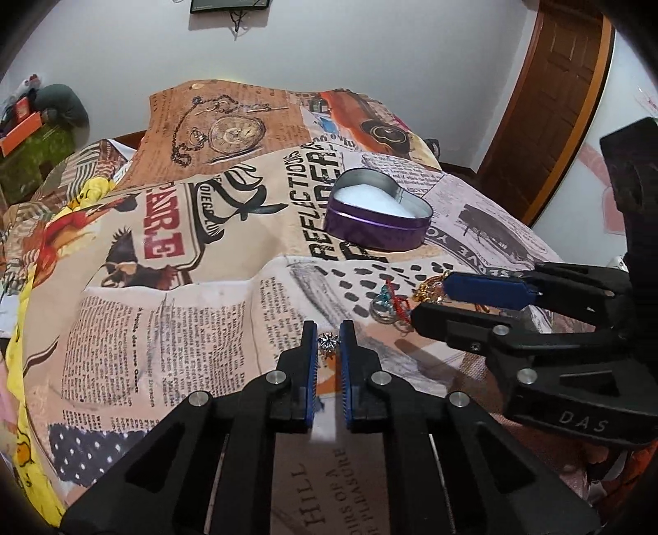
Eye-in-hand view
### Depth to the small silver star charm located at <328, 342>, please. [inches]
About 5.2 inches from the camera.

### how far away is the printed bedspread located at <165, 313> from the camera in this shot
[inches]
I'd say 5.4 inches.

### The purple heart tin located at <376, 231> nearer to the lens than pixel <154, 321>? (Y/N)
N

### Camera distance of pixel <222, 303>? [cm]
Maybe 15.6 centimetres.

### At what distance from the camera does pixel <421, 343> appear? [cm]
Estimated at 14.0 centimetres.

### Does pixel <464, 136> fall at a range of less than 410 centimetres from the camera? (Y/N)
Y

